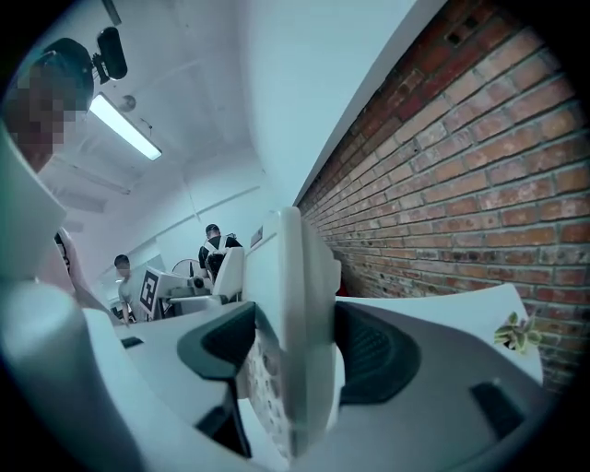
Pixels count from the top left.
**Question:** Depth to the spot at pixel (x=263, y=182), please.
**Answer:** 2.39 m

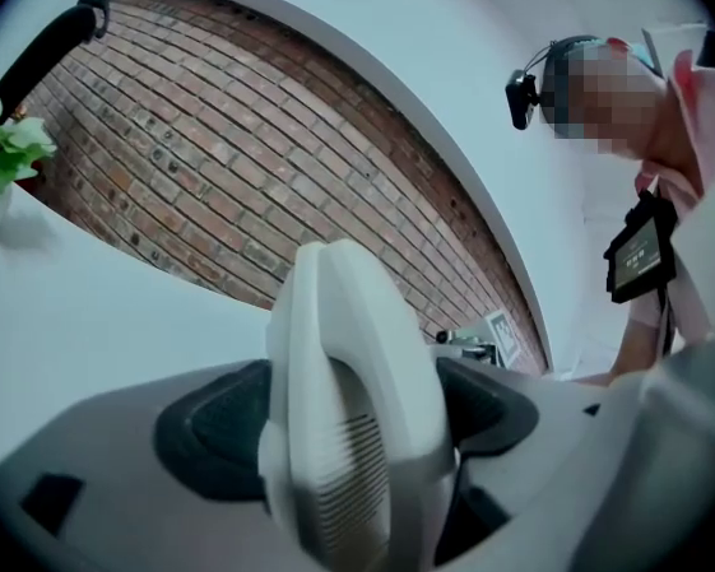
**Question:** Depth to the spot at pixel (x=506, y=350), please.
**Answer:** 0.19 m

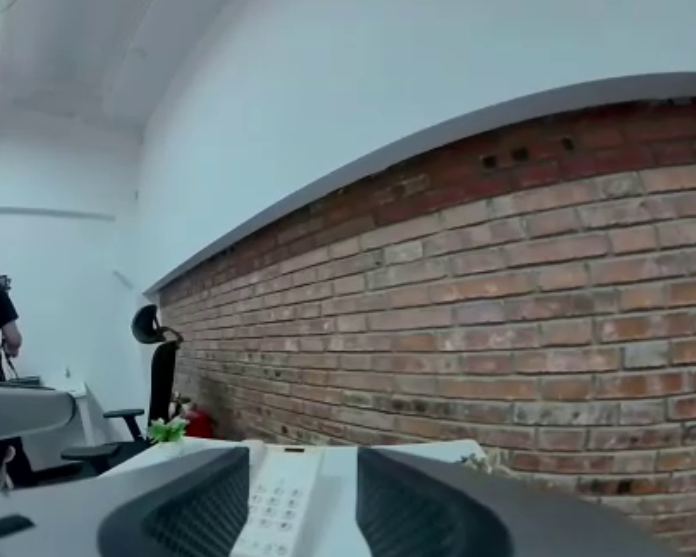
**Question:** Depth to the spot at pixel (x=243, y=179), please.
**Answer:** 0.91 m

